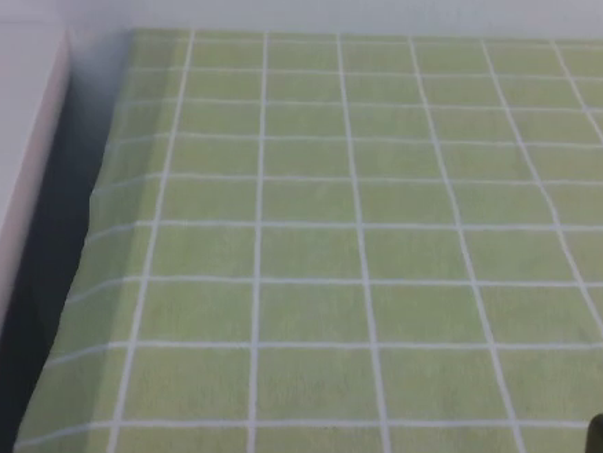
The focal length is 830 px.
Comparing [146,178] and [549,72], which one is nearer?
[146,178]

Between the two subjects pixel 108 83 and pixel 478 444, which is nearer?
pixel 478 444

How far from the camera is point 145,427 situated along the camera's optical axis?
0.322 m

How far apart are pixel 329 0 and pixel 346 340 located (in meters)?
0.327

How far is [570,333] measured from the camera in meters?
0.370

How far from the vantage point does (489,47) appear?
0.617 meters

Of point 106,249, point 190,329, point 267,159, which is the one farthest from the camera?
point 267,159

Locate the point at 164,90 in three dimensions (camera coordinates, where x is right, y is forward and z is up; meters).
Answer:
(-0.089, 0.548, 0.088)

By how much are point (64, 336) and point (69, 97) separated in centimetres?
33.0

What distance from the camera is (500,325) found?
1.226ft

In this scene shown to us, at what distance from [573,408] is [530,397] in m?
0.017

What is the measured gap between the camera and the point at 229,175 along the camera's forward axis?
468 mm

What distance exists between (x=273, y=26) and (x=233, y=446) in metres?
0.386

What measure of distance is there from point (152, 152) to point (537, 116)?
0.244 metres

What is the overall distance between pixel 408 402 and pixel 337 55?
327mm

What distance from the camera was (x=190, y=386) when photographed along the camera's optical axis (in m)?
0.339

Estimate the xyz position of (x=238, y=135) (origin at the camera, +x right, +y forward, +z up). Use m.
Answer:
(-0.038, 0.505, 0.055)

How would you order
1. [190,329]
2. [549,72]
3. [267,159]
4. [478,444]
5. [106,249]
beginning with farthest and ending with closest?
[549,72]
[267,159]
[106,249]
[190,329]
[478,444]

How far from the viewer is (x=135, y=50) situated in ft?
1.951

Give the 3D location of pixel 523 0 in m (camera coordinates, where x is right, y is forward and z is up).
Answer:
(0.162, 0.614, 0.164)

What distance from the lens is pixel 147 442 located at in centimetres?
31.6

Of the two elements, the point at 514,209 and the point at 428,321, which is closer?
the point at 428,321

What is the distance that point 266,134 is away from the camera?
0.506m
